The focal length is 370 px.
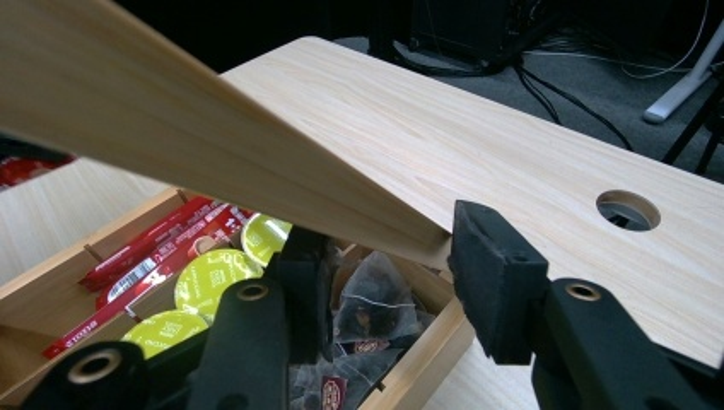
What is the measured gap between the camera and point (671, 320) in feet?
0.85

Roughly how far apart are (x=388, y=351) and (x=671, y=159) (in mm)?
1070

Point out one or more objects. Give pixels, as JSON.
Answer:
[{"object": "raised lid", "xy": [171, 135]}]

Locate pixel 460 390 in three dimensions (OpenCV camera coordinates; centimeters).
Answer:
(6.5, 12.0, 23.9)

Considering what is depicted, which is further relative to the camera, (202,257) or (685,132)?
(685,132)

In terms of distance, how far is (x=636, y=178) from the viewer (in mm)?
356

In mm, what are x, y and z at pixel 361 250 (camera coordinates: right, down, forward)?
(0, 28, 234)

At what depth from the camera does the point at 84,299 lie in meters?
0.26

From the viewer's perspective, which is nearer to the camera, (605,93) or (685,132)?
(685,132)

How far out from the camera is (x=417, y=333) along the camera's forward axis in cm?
21.0

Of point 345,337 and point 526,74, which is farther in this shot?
point 526,74

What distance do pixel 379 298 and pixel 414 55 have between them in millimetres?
1844

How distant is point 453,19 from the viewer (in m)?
1.62

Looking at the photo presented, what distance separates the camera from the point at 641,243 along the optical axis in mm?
305

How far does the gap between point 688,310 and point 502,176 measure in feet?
0.58

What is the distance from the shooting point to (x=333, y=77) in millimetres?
536

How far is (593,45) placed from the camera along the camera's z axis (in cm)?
184.2
